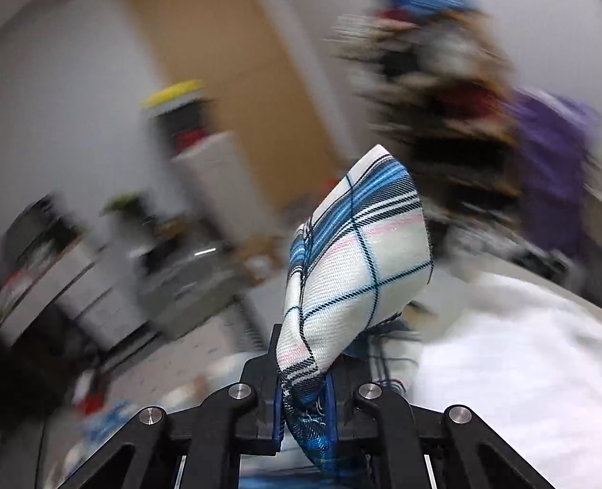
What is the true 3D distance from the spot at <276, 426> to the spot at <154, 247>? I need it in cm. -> 165.3 cm
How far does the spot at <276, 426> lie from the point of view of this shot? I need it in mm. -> 73 mm
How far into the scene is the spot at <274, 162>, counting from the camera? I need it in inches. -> 77.8 in
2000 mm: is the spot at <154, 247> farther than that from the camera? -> No
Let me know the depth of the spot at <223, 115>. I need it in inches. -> 69.3 in
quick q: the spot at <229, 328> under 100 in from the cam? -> Yes
